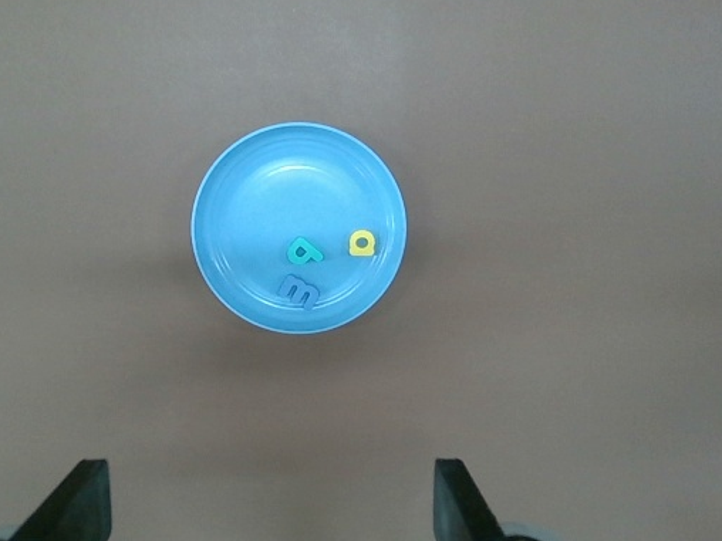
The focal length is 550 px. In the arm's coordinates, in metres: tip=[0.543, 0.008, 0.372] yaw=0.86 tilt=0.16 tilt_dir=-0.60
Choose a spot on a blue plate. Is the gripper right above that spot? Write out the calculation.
Blue plate: pixel (299, 208)
Where the gripper would land: (290, 231)
Offset right in the picture ≈ 0.009 m
Offset up in the picture ≈ 0.023 m
Picture right, in the arm's axes = (cos(yaw), sin(yaw)) = (cos(0.86), sin(0.86)) = (0.652, 0.758)
Picture up, in the arm's axes = (-sin(yaw), cos(yaw)) = (-0.758, 0.652)
Move = offset right · picture right + offset up · picture up = 0.009 · (0.652, 0.758) + 0.023 · (-0.758, 0.652) = (-0.012, 0.022) m
Target = tip + move = (0.543, 0.008) + (-0.012, 0.022) = (0.531, 0.030) m
Length of the move = √((-0.012)² + 0.022²) = 0.025 m
Lined up (within 0.02 m)? 0.025 ≥ 0.02, so no
